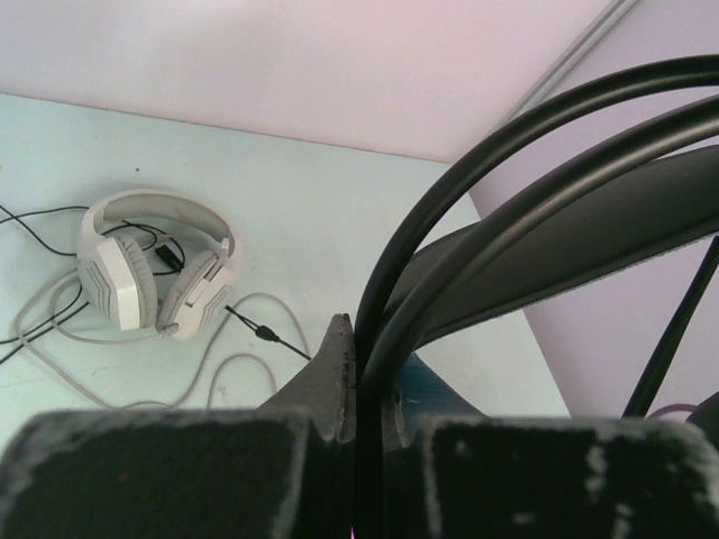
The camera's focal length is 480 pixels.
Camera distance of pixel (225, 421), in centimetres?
3.5 centimetres

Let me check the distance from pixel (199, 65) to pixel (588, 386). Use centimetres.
84.4 centimetres

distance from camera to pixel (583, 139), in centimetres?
87.6 centimetres

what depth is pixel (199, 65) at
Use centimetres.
69.5 centimetres

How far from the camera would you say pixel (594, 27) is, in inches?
32.7 inches

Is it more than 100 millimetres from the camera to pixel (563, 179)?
no

